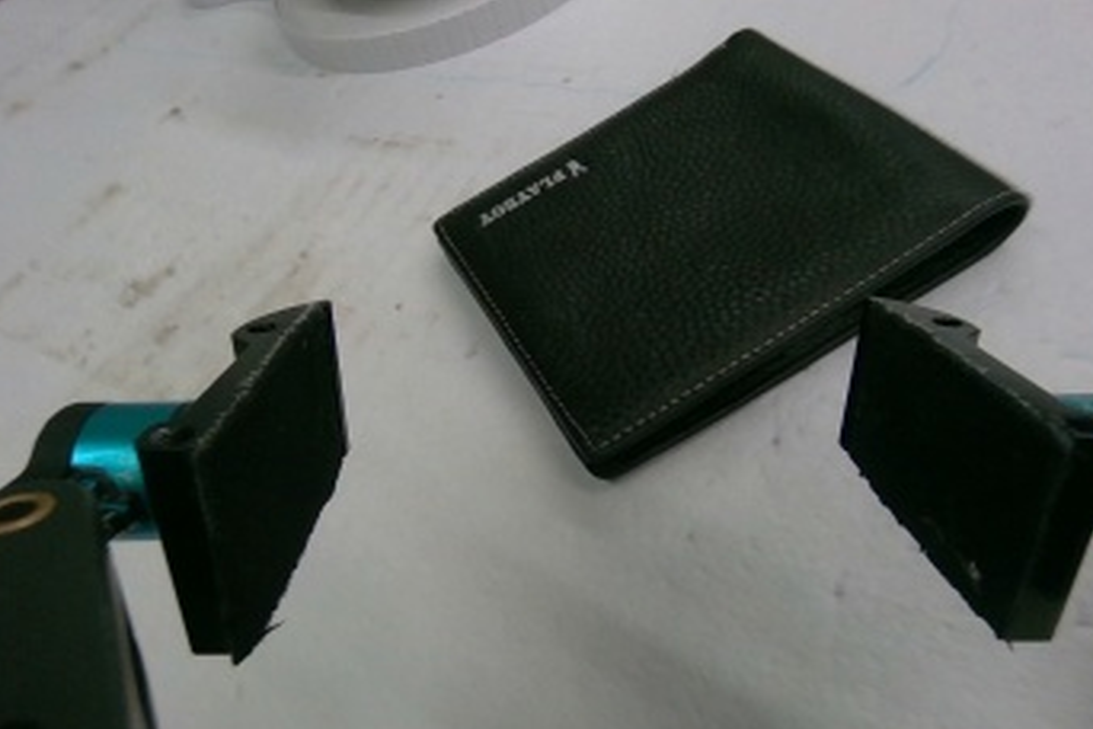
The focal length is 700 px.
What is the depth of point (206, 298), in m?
0.227
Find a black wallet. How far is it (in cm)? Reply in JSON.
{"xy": [672, 260], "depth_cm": 16.1}
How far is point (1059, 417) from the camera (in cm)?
7.0
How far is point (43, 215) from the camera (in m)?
0.290
